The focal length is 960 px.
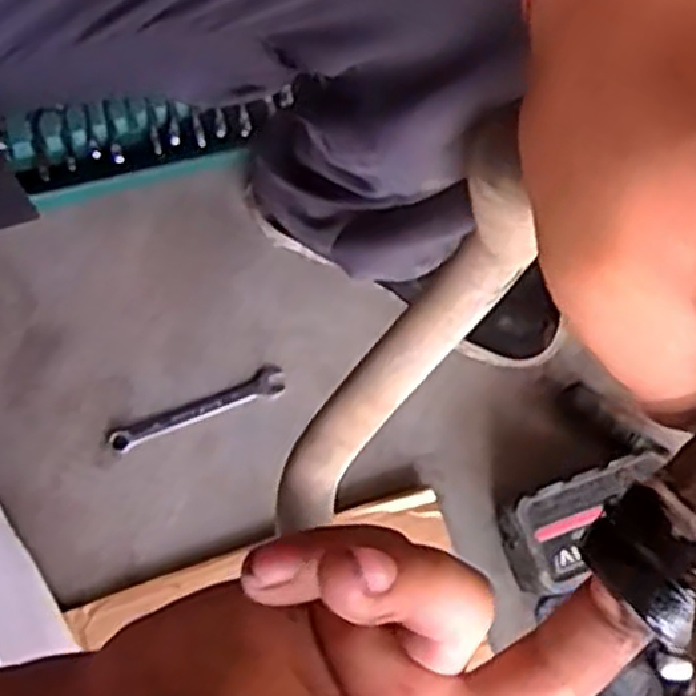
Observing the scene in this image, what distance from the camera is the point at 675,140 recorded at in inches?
6.92

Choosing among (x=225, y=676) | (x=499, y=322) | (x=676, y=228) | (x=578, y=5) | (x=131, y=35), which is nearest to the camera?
(x=676, y=228)

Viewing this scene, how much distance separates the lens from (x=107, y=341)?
0.74 metres

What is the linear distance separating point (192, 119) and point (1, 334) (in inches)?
8.67

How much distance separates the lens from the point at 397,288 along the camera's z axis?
0.70 meters

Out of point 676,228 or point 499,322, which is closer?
point 676,228

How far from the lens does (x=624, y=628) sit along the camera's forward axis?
22.5 cm

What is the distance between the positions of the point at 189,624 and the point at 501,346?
48.6cm

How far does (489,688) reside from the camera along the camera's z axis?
0.780 feet

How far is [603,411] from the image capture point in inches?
27.58

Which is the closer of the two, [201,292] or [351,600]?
[351,600]

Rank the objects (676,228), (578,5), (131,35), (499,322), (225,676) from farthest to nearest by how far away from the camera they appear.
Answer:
(499,322)
(131,35)
(225,676)
(578,5)
(676,228)

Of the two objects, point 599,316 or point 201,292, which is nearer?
point 599,316

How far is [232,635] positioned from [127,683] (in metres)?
0.03

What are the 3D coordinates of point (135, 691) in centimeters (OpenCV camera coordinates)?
(-5.4, 8.7, 24.3)

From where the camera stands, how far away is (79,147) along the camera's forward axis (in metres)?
0.74

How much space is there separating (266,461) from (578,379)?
0.24 metres

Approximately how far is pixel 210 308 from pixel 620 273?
58.1 centimetres

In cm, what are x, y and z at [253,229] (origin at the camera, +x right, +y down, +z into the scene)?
(-7.3, -9.2, 75.5)

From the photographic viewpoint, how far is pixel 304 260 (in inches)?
29.32

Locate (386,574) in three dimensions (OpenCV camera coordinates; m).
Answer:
(0.008, 0.049, 0.205)

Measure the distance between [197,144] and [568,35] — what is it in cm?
57.8

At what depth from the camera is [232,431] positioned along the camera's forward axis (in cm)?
71.9
